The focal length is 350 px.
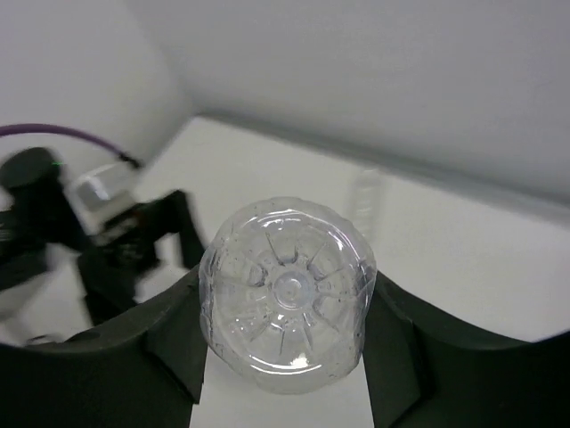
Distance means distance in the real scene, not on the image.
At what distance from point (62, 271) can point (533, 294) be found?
99.5 centimetres

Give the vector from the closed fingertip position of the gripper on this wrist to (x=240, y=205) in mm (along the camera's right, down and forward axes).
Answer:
(-115, -51, 666)

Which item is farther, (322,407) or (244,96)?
(244,96)

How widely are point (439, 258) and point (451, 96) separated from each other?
0.279m

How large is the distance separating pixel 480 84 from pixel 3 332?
1.099 m

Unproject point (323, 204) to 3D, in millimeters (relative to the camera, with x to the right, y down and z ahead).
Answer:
(69, -29, 755)

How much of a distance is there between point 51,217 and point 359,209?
530 mm

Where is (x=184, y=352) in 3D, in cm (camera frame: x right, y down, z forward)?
(-3.1, 3.9, 10.2)

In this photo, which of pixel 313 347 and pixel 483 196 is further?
pixel 483 196

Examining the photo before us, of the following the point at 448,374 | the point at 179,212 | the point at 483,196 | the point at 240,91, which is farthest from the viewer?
the point at 240,91

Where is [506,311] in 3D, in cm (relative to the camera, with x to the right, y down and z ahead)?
(34.3, 14.9, 55.4)

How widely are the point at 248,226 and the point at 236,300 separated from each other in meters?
0.027

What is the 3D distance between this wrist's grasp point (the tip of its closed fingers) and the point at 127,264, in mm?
268

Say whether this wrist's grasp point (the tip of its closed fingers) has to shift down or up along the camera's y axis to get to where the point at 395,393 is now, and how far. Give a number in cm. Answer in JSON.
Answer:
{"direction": "down", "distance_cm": 2.6}

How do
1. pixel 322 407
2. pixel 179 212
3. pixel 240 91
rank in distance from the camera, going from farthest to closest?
pixel 240 91
pixel 322 407
pixel 179 212

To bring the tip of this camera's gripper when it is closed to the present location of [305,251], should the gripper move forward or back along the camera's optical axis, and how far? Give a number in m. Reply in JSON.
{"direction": "back", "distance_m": 0.020}

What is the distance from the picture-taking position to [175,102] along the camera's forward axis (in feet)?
3.664

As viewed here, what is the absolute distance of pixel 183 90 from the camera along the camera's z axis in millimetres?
1047

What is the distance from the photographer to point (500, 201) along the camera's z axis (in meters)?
0.658

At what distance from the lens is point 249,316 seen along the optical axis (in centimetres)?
12.5

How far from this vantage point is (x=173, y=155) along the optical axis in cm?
97.4

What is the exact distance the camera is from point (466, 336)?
0.071 meters

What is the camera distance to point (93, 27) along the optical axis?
33.63 inches

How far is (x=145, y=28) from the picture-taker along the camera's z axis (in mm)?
915

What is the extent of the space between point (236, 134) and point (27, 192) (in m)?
0.665

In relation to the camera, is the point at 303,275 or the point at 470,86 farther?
the point at 470,86

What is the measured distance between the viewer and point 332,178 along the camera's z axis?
0.784 metres
